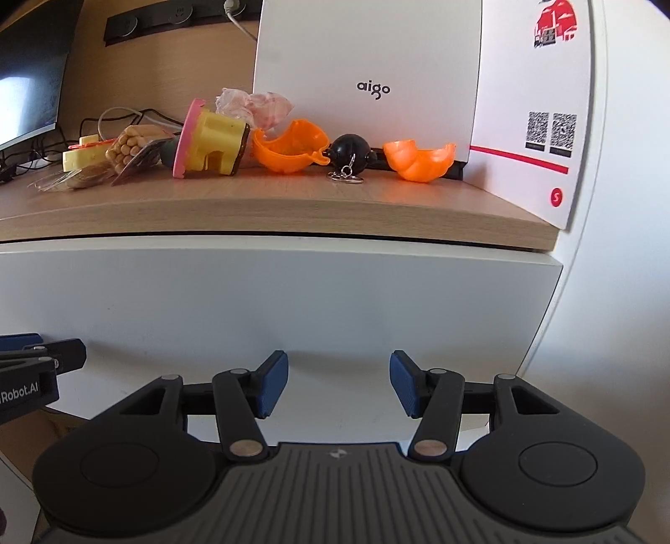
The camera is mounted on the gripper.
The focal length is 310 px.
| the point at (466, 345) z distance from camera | 15.8 centimetres |
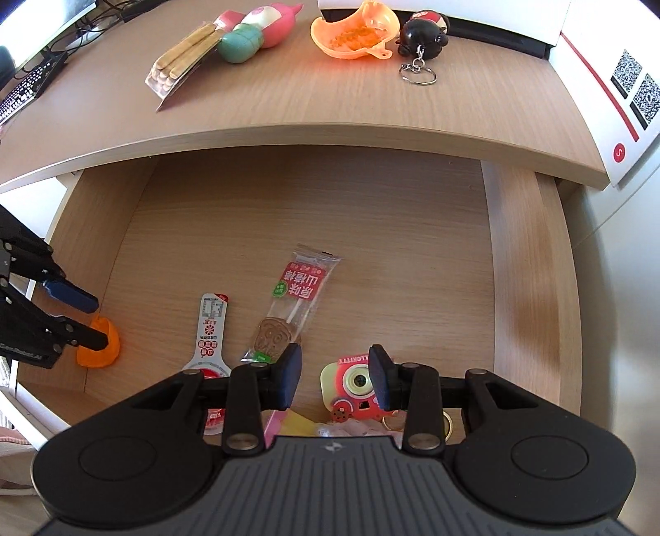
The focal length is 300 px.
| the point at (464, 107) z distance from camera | 15.9 centimetres |
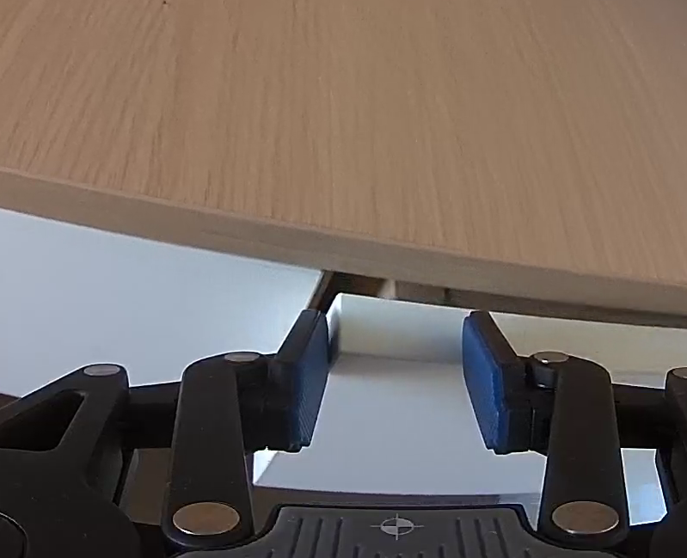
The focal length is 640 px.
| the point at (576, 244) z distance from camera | 18.1 centimetres |
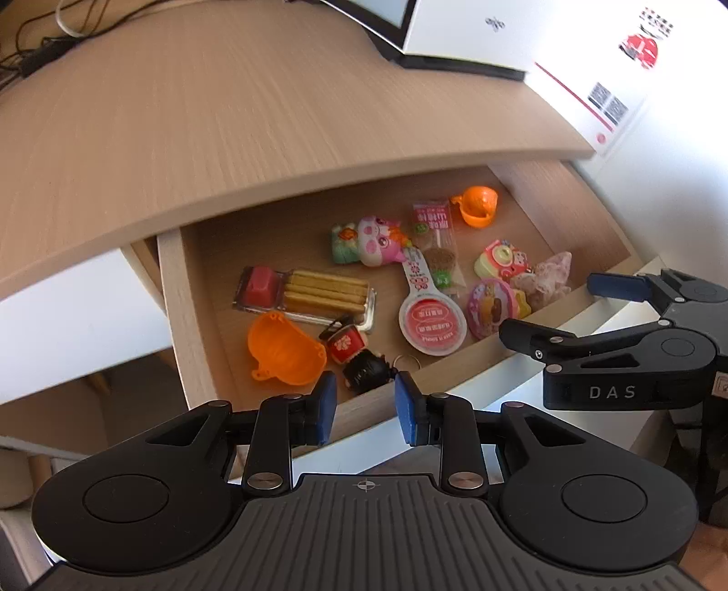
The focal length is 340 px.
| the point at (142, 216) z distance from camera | 15.8 centimetres |
